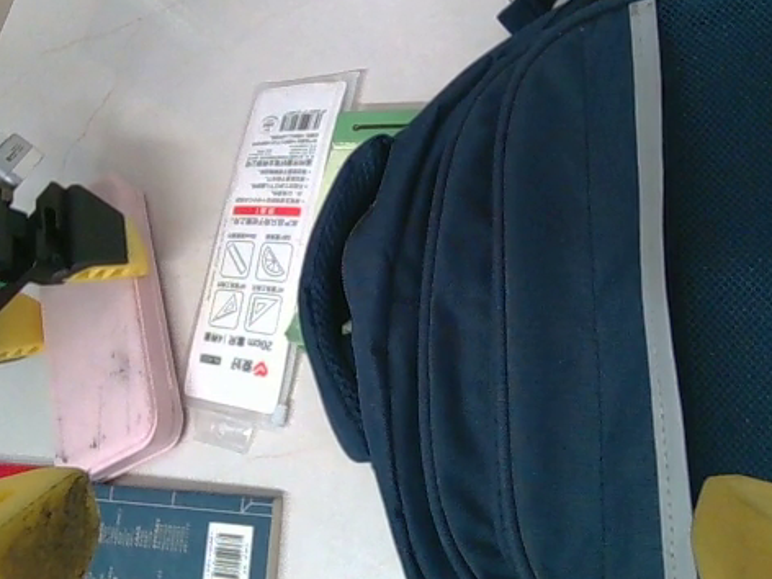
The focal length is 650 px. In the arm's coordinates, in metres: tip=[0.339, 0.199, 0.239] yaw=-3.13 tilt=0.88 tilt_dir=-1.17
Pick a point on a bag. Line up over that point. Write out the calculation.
Bag: pixel (612, 282)
Where the gripper would land: (569, 498)
Gap right in the image ≈ 0.022 m
Gap up in the image ≈ 0.073 m
Image right, in the arm's axes = (cos(yaw), sin(yaw)) = (cos(-3.13), sin(-3.13)) = (-1.000, -0.012)
Image up, in the arm's axes = (-sin(yaw), cos(yaw)) = (0.012, -1.000)
Move = gap right × image right + gap up × image up = 0.022 × (-1.000, -0.012) + 0.073 × (0.012, -1.000) = (-0.021, -0.073) m
Goal = tip + move = (0.339, 0.199) + (-0.021, -0.073) = (0.318, 0.126) m
Distance to move = √((-0.021)² + (-0.073)²) = 0.076 m
Already lined up (within 0.02 m)? 0.076 ≥ 0.02, so no
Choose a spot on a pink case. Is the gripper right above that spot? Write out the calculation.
Pink case: pixel (107, 342)
Where the gripper would land: (569, 498)
Gap right in the image ≈ -0.292 m
Gap up in the image ≈ 0.092 m
Image right, in the arm's axes = (cos(yaw), sin(yaw)) = (cos(-3.13), sin(-3.13)) = (-1.000, -0.012)
Image up, in the arm's axes = (-sin(yaw), cos(yaw)) = (0.012, -1.000)
Move = gap right × image right + gap up × image up = -0.292 × (-1.000, -0.012) + 0.092 × (0.012, -1.000) = (0.293, -0.088) m
Goal = tip + move = (0.339, 0.199) + (0.293, -0.088) = (0.632, 0.111) m
Distance to move = √(0.293² + (-0.088)²) = 0.306 m
Lined up (within 0.02 m)? 0.306 ≥ 0.02, so no
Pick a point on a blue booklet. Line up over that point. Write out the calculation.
Blue booklet: pixel (180, 576)
Where the gripper would land: (569, 498)
Gap right in the image ≈ -0.231 m
Gap up in the image ≈ -0.043 m
Image right, in the arm's axes = (cos(yaw), sin(yaw)) = (cos(-3.13), sin(-3.13)) = (-1.000, -0.012)
Image up, in the arm's axes = (-sin(yaw), cos(yaw)) = (0.012, -1.000)
Move = gap right × image right + gap up × image up = -0.231 × (-1.000, -0.012) + (-0.043) × (0.012, -1.000) = (0.230, 0.046) m
Goal = tip + move = (0.339, 0.199) + (0.230, 0.046) = (0.569, 0.245) m
Distance to move = √(0.230² + 0.046²) = 0.235 m
Already lined up (within 0.02 m)? 0.235 ≥ 0.02, so no
